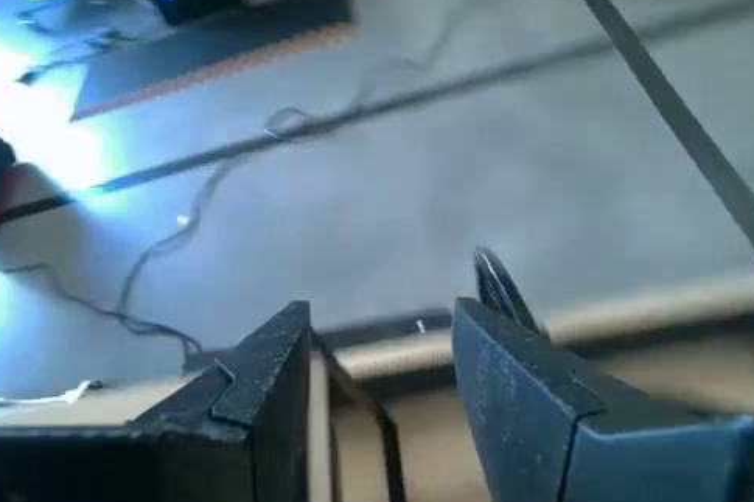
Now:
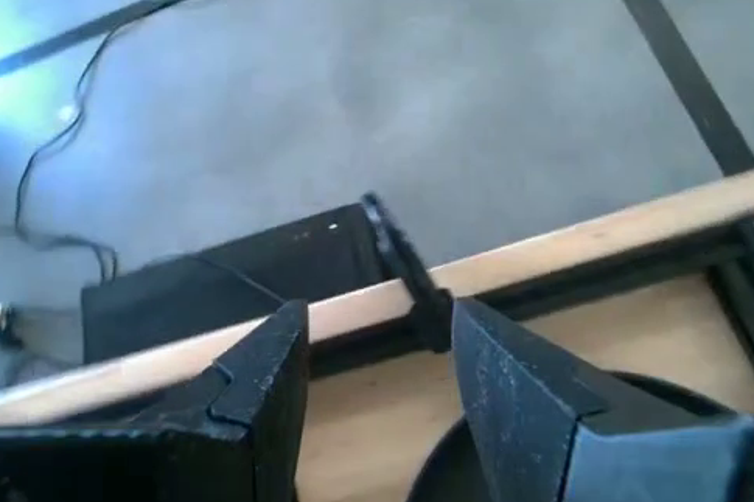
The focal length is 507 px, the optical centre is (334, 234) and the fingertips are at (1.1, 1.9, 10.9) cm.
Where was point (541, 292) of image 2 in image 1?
[607, 347]
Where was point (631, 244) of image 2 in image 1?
[688, 315]
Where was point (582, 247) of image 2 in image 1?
[643, 316]
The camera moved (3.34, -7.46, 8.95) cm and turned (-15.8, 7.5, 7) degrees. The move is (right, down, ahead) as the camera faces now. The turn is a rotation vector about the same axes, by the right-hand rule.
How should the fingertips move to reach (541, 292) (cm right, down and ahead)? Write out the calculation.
Same point in image 1: (607, 347)
Lens distortion: small
With the camera's turn undone = (607, 347) rotated by (15.8, -7.5, -7) degrees = (526, 175)
Parallax in y = 175 − 292 = -117 px
Pixels from centre = 175 − 234 = -59 px
Depth = (focal length × move down − pixels from centre × move ahead) ÷ parallax = (507 × (-7.46) − (-59) × 8.95) ÷ (-117) = (-3782.22 − (-528.05)) ÷ (-117) = -3254.17 ÷ (-117) = 27.8 cm
Right of the camera ≈ 11.5 cm
Down from the camera ≈ 3.2 cm
Offset = (right, down, depth) − fingertips = (11.5, 3.2, 27.8) − (1.1, 1.9, 10.9) = (10.4, 1.3, 16.9) cm
Between the fingers? no
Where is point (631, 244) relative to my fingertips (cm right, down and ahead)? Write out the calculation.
Same point in image 1: (688, 315)
Lens distortion: small
With the camera's turn undone = (688, 315) rotated by (15.8, -7.5, -7) degrees = (597, 137)
Parallax in y = 137 − 244 = -107 px
Pixels from centre = 137 − 234 = -97 px
Depth = (focal length × move down − pixels from centre × move ahead) ÷ parallax = (507 × (-7.46) − (-97) × 8.95) ÷ (-107) = (-3782.22 − (-868.15)) ÷ (-107) = -2914.07 ÷ (-107) = 27.2 cm
Right of the camera ≈ 16.1 cm
Down from the camera ≈ 0.5 cm
Offset = (right, down, depth) − fingertips = (16.1, 0.5, 27.2) − (1.1, 1.9, 10.9) = (15.0, -1.4, 16.3) cm
Between the fingers? no
